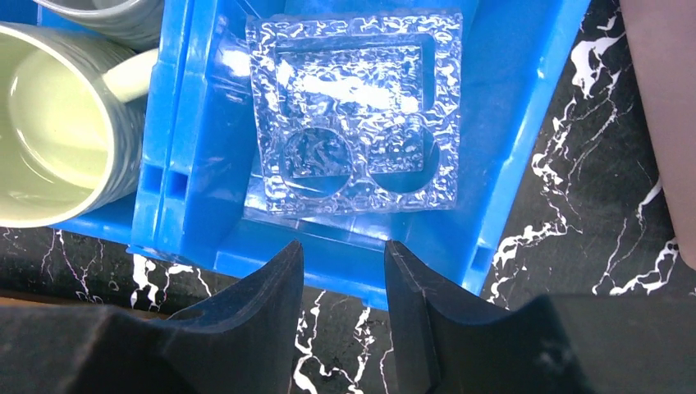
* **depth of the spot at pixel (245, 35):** 16.5 centimetres
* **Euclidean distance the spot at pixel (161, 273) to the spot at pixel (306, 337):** 12.8 centimetres
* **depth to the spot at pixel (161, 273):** 28.1 centimetres
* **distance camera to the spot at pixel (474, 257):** 16.4 centimetres
